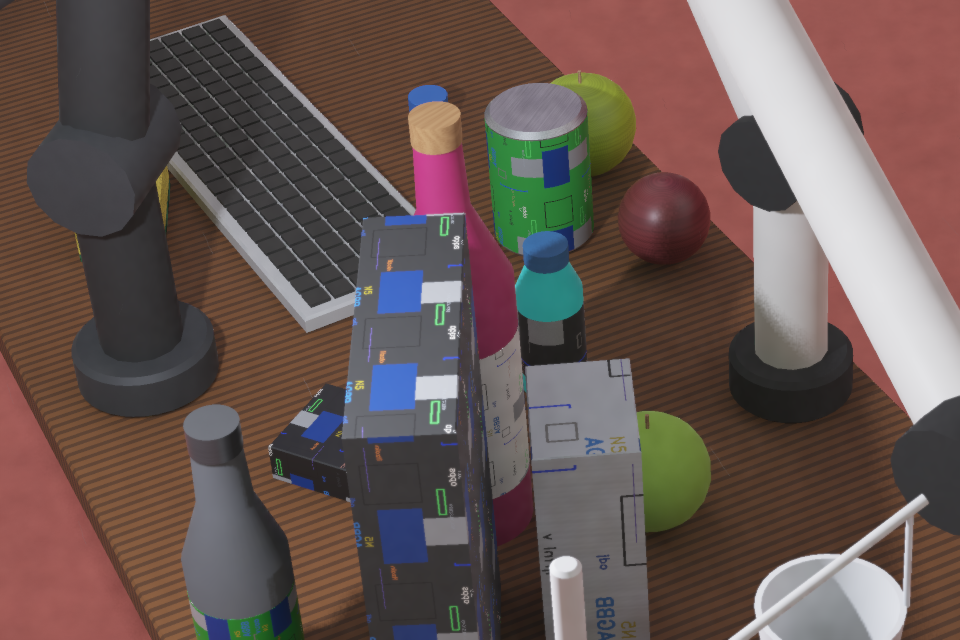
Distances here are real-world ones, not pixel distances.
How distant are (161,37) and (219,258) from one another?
1.026 feet

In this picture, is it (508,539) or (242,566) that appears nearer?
(242,566)

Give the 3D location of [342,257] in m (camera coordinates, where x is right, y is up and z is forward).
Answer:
(-0.100, 0.046, 1.784)

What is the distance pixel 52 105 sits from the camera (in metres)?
2.019

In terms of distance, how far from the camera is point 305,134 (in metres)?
1.927

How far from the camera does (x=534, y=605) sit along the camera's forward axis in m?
1.503

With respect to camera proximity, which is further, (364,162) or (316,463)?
(364,162)

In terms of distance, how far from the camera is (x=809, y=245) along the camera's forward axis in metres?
1.554

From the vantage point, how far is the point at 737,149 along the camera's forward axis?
151.9 centimetres

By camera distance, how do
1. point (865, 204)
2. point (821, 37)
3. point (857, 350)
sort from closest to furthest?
point (865, 204)
point (857, 350)
point (821, 37)

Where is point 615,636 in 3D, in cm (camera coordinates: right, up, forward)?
(7.9, -18.5, 143.3)

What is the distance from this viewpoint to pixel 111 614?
244.7cm

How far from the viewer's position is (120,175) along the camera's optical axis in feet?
5.111

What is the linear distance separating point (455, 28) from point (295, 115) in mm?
195

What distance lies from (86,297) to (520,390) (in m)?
0.435

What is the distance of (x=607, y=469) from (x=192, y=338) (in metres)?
0.434

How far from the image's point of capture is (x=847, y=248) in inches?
51.44
